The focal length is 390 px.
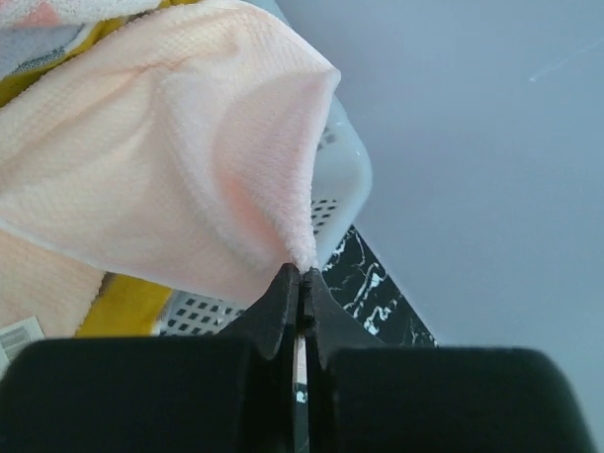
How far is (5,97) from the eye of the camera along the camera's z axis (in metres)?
0.217

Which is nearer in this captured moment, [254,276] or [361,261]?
[254,276]

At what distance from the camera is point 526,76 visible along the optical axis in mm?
282

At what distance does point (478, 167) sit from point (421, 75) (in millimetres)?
98

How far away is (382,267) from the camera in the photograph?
1.615 ft

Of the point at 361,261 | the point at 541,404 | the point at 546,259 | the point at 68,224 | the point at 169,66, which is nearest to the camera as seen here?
the point at 541,404

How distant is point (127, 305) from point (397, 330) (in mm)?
341

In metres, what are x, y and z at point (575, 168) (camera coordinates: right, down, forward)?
(0.221, -0.047, 0.305)

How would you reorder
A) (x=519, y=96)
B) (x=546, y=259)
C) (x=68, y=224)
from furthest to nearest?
(x=546, y=259), (x=519, y=96), (x=68, y=224)

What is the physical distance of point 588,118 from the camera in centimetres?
27.9

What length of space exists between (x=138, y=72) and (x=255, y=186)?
0.121m

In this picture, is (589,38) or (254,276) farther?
(589,38)

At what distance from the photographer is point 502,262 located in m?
0.400

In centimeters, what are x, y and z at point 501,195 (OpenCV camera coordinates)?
(18.5, -2.9, 35.3)

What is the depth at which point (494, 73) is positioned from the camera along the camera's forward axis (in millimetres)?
292

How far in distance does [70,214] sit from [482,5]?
30.1 cm

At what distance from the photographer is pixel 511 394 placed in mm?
31

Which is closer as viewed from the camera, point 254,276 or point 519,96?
point 254,276

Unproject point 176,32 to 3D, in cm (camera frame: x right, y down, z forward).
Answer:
(-7.6, -11.7, 23.2)

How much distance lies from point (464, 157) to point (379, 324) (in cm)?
22.4

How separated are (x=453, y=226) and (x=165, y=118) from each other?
1.005 feet

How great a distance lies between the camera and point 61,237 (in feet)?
0.689

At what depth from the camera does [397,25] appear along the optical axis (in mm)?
306
